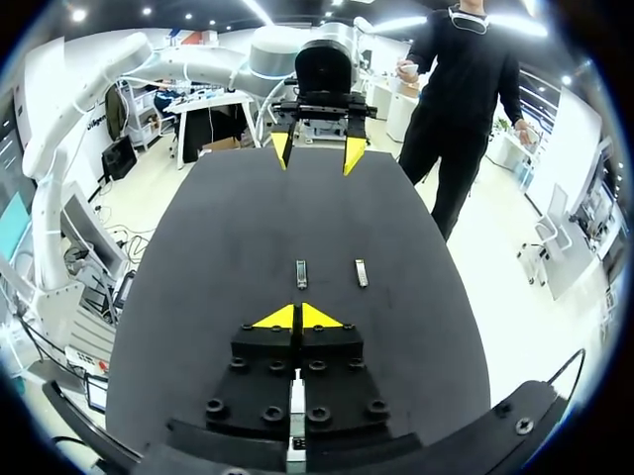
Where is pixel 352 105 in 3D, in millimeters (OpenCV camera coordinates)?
(57, -154, 218)

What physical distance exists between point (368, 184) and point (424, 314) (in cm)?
35.7

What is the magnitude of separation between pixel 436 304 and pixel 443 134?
2.662 feet

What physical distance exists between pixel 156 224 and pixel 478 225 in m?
3.041

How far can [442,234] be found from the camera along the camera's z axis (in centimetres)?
101.7

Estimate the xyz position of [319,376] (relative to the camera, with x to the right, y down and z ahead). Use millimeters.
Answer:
(5, 52, 61)

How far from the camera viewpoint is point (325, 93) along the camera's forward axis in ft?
0.753

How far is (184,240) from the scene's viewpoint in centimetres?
39.4

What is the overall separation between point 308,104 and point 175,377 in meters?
0.437

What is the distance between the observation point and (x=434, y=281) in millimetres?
334

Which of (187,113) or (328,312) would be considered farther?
(187,113)

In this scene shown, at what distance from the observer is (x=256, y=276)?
13.67 inches

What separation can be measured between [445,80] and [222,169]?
957 millimetres

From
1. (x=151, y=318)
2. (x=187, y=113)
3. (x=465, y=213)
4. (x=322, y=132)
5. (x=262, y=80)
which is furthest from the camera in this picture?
(x=322, y=132)

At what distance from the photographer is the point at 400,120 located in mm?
2418

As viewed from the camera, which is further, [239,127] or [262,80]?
[239,127]

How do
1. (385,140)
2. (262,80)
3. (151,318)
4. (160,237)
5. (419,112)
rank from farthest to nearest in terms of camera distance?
1. (385,140)
2. (419,112)
3. (160,237)
4. (262,80)
5. (151,318)

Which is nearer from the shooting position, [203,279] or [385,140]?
[203,279]

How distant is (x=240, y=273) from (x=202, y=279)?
7.2cm

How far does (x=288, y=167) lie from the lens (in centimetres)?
57.9

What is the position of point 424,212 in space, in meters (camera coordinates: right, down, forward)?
(0.299, -0.047, 0.464)

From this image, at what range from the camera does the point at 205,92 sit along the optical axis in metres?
1.804

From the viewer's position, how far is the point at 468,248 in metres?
1.359
